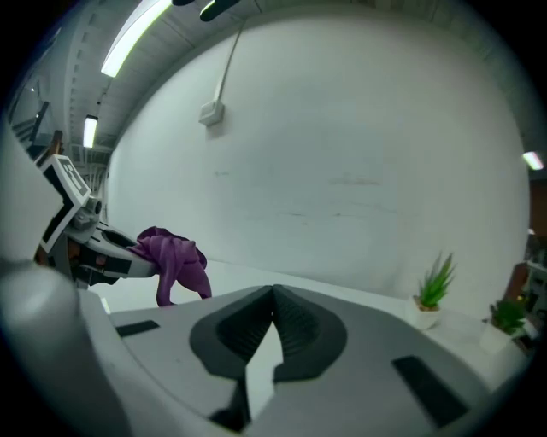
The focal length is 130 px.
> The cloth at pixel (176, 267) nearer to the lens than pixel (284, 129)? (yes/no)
Yes.
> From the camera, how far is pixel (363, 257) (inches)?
From the viewpoint of this photo, pixel (363, 257) is 11.7 inches away.
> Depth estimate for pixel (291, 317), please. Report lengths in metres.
Pixel (291, 317) has a depth from the camera of 0.076 metres.
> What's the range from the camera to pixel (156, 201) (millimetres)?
In camera coordinates, pixel (156, 201) has a depth of 576 millimetres.
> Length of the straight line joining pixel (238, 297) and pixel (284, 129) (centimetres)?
The actual distance between pixel (238, 297) and pixel (284, 129) is close to 41.9 centimetres.
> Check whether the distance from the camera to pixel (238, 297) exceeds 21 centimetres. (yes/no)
No.
